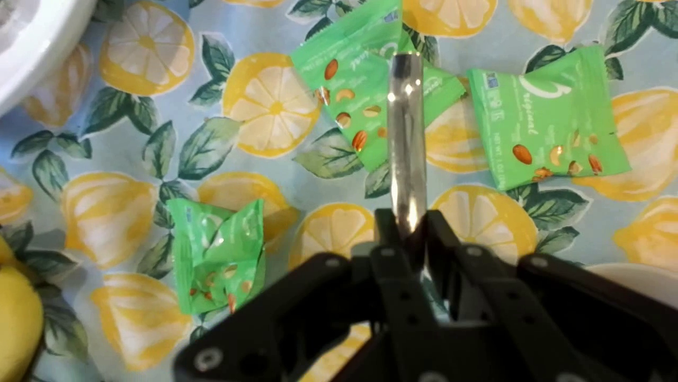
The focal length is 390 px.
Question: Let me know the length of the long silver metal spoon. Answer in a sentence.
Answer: The maximum extent of the long silver metal spoon is roughly 0.081 metres.

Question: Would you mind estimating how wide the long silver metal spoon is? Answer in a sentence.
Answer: A gripper closing on the long silver metal spoon needs an opening of about 0.015 metres.

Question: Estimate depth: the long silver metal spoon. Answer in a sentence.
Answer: The distance between the camera and the long silver metal spoon comes out to 0.159 metres.

